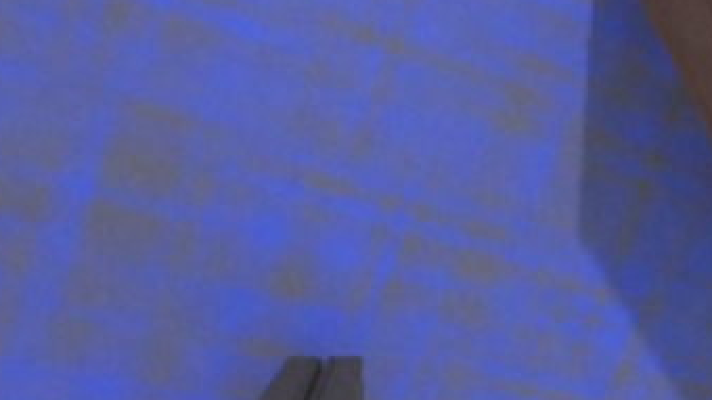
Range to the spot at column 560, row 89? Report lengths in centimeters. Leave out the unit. 14.8
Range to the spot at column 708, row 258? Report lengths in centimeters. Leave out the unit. 16.3
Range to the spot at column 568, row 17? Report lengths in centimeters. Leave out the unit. 14.5
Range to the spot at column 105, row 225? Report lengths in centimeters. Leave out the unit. 13.6
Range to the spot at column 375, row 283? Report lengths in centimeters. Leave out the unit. 14.8
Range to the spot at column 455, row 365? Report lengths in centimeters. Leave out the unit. 15.5
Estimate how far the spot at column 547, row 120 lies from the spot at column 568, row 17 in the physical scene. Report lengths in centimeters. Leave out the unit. 1.7
